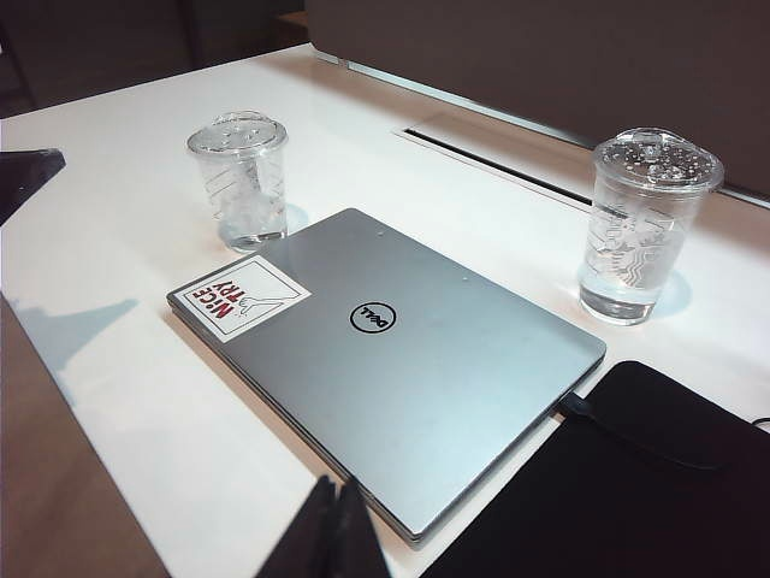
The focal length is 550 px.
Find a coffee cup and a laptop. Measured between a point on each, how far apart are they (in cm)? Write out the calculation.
Coffee cup: at (242, 182), depth ~ 53.0 cm
Laptop: at (397, 360), depth ~ 43.5 cm
Gap in the image plane ~ 21.8 cm
Depth gap = 53.0 - 43.5 = 9.5 cm
Total distance = sqrt(gap in the image plane**2 + depth gap**2) = sqrt(21.8**2 + 9.5**2) = 23.8 cm
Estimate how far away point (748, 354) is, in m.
0.462
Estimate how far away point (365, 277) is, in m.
0.520
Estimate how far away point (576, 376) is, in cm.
42.1
